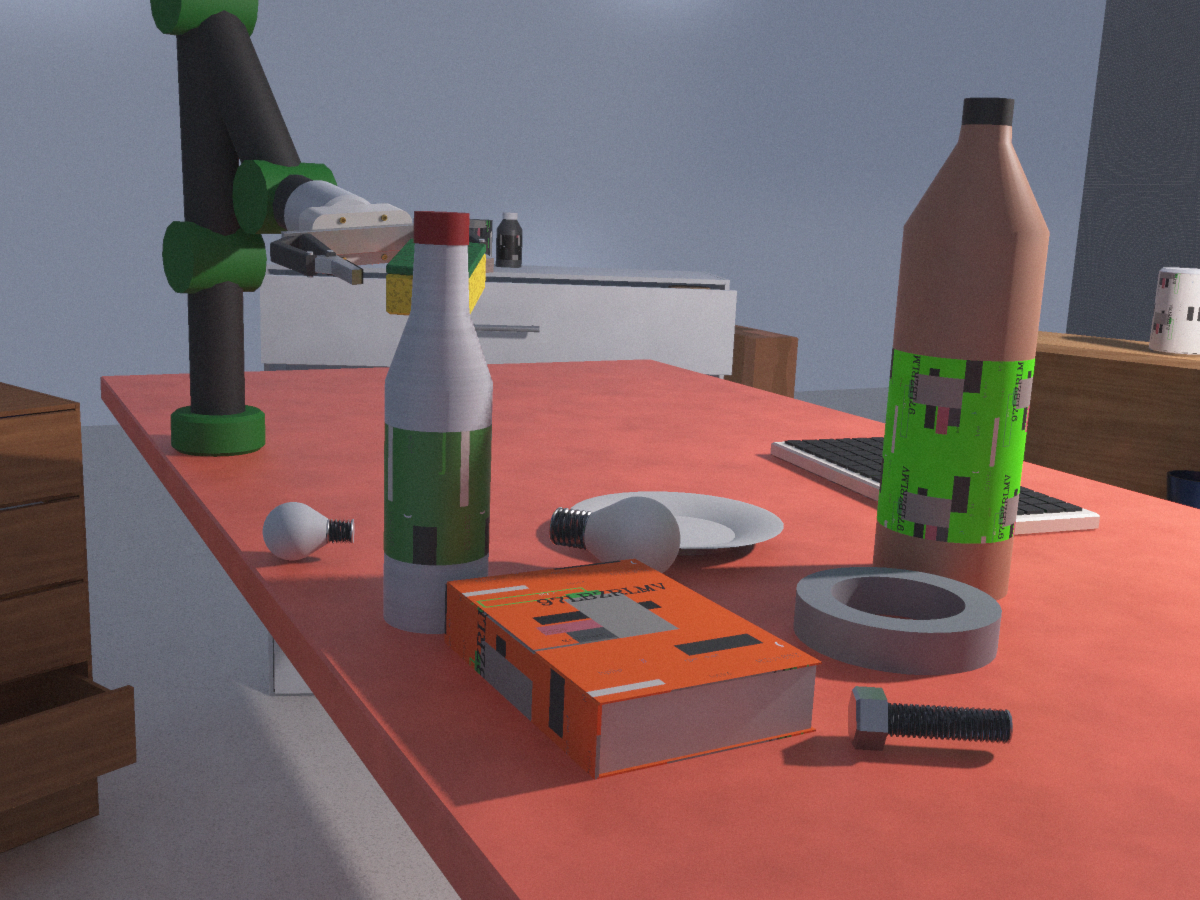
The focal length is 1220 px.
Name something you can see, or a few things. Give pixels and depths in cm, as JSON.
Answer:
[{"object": "book", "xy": [628, 664], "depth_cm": 55.6}, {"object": "bottle", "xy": [963, 361], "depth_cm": 73.9}]

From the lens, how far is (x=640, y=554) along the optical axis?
76.1 cm

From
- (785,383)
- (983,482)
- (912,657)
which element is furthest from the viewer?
(785,383)

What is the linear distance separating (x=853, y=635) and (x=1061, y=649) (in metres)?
0.135

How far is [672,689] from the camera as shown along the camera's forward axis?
53.0 centimetres

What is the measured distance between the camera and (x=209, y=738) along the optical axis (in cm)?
219.8

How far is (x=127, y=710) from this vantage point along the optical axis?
1.777 meters

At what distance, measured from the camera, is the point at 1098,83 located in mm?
5264

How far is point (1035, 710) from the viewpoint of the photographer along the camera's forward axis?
0.611 metres

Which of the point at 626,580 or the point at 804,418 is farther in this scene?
the point at 804,418

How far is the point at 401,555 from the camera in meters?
0.675

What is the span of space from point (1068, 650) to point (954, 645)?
9.2 cm

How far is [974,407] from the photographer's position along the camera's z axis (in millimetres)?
743

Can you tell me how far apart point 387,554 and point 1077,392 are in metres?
1.388

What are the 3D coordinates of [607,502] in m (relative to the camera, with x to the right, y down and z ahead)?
(0.006, 0.040, 0.935)

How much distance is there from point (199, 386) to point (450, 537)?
510 mm

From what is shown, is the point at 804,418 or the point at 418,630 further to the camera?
the point at 804,418

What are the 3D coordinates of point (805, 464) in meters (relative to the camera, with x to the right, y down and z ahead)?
(0.191, 0.013, 1.128)
